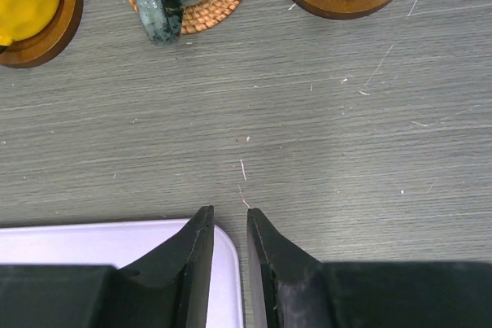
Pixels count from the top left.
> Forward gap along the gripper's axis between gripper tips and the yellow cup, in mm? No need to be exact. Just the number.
152
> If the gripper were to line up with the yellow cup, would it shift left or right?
left
